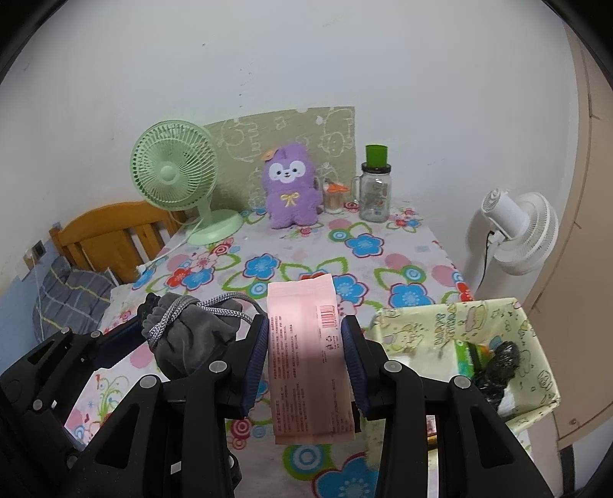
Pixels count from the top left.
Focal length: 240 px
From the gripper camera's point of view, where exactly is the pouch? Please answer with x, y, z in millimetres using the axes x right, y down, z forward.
(-60, 40, 111)
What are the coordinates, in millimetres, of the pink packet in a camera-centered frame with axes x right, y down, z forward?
(1, 47, 108)
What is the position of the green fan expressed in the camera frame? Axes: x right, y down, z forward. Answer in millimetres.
(-268, -185, 409)
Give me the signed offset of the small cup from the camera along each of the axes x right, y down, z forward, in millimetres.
(75, -166, 592)
